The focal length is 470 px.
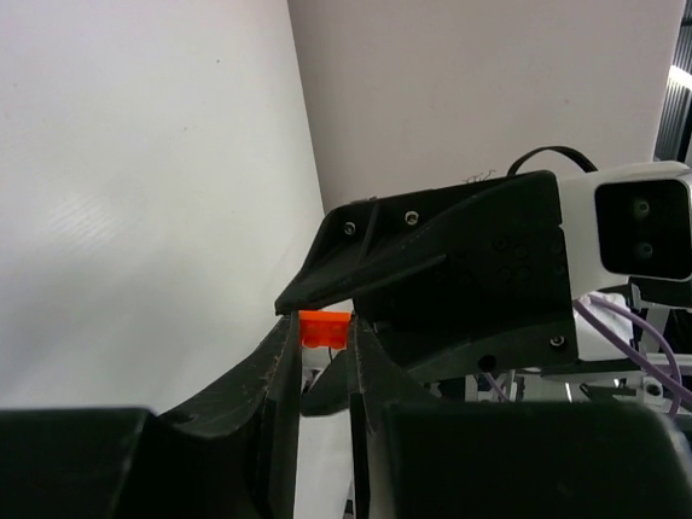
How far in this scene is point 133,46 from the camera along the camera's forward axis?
37.9 cm

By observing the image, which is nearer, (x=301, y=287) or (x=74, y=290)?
(x=301, y=287)

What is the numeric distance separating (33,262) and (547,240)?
0.293m

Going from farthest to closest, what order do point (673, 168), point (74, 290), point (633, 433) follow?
1. point (74, 290)
2. point (673, 168)
3. point (633, 433)

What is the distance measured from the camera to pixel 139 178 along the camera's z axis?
15.19 inches

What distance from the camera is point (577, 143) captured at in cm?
79.3

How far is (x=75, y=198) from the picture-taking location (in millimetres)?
322

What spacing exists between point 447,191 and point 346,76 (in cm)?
66.6

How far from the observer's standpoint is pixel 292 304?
6.41 inches

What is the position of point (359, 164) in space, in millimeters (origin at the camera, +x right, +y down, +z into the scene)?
(25, -177, 891)

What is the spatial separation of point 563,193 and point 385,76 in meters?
0.652

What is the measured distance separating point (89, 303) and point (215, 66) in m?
0.293

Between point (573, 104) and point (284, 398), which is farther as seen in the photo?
point (573, 104)

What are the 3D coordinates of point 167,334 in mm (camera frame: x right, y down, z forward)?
(-159, 67, 419)

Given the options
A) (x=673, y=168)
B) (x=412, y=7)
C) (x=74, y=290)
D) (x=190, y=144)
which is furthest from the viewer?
(x=412, y=7)

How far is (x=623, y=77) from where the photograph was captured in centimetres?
72.9

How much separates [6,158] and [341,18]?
0.620 meters

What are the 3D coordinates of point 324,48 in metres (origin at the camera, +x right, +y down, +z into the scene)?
(-0.036, -0.351, 0.794)

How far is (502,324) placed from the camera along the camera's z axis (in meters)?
0.209

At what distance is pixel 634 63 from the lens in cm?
71.6

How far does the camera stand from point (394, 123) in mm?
837

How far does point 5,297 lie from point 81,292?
0.056 metres
